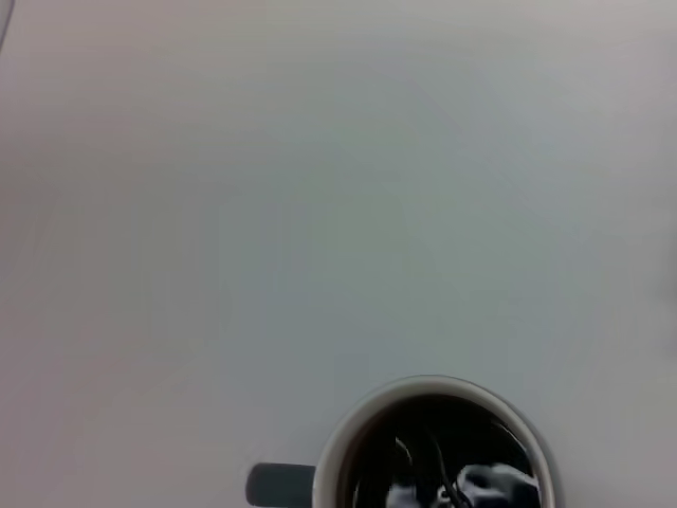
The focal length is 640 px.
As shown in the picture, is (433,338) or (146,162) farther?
(146,162)

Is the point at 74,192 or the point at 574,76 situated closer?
the point at 574,76

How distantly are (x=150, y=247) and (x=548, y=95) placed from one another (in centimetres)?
24.1

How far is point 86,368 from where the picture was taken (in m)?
0.363

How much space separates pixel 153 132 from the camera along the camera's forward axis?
1.356ft

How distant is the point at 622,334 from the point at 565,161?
95 millimetres

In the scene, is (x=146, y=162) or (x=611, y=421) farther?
(x=146, y=162)

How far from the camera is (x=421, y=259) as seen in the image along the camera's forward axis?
337 millimetres

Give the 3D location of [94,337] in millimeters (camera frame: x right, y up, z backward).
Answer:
(-135, -46, -369)

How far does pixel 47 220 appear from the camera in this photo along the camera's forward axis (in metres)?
0.408

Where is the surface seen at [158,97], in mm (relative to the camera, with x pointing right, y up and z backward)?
(-113, 104, -423)

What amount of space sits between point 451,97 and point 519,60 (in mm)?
43

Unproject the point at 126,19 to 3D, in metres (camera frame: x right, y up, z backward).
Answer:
(-0.144, 0.167, -0.456)

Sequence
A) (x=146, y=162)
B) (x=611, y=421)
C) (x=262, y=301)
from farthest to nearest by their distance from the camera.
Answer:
(x=146, y=162) > (x=262, y=301) > (x=611, y=421)

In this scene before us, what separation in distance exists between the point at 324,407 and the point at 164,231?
14.6 centimetres

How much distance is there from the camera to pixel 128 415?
347mm

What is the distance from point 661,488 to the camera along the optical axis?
0.273 m

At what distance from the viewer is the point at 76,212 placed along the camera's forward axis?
0.405m

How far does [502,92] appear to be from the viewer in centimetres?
36.2

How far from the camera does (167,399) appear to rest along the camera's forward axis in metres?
0.345

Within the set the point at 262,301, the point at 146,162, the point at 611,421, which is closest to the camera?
the point at 611,421

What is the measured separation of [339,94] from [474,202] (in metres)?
0.109

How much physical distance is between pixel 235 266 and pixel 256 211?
0.035 metres
